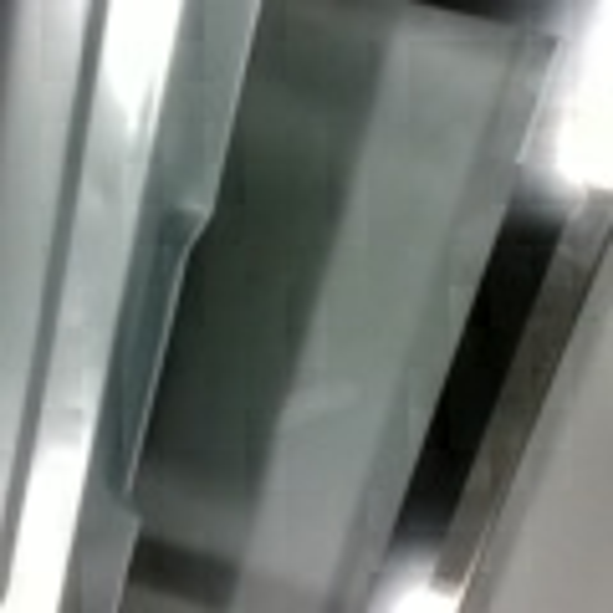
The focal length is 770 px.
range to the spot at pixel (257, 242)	30.0 centimetres
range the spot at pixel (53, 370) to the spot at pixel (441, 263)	13.9 centimetres
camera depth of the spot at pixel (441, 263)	28.3 centimetres
